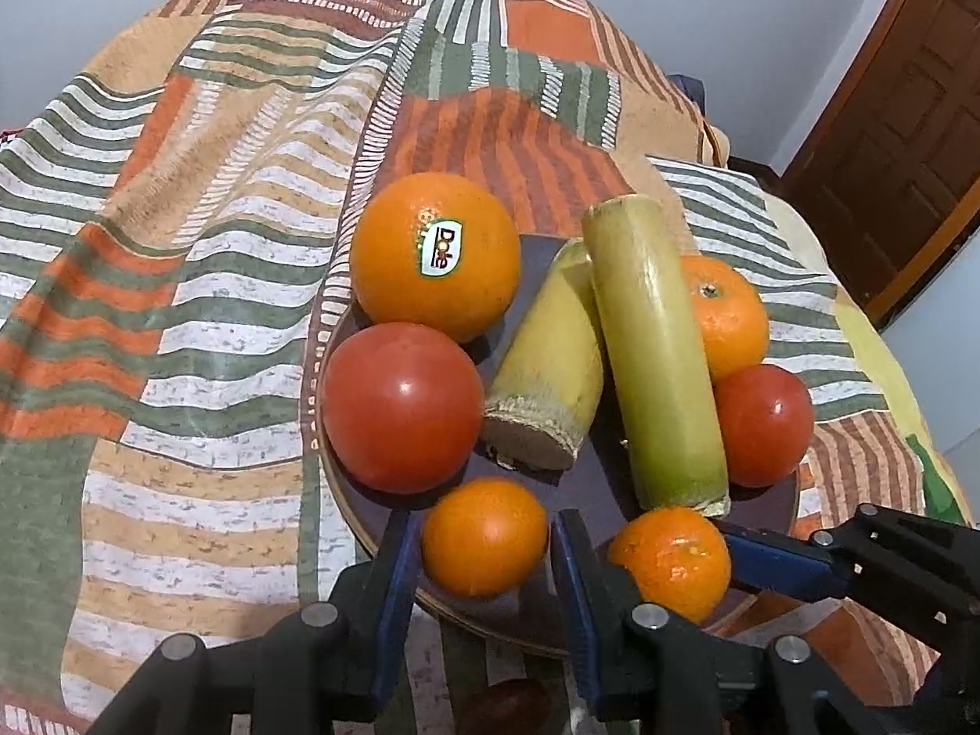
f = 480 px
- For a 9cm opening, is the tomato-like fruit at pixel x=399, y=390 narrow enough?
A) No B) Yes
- B
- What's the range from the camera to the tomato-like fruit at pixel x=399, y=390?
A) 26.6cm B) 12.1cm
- B
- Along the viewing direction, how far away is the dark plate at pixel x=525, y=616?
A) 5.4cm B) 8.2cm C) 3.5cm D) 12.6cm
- D
